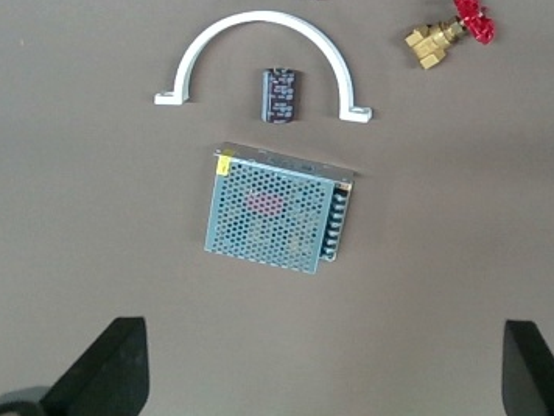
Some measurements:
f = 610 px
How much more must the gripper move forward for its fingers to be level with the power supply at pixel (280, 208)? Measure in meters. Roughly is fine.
0.40
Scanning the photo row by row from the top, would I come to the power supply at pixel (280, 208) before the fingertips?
yes
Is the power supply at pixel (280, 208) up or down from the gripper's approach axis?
down
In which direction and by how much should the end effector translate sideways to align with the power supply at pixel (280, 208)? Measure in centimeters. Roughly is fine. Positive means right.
-7
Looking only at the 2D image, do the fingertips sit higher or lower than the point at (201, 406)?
higher
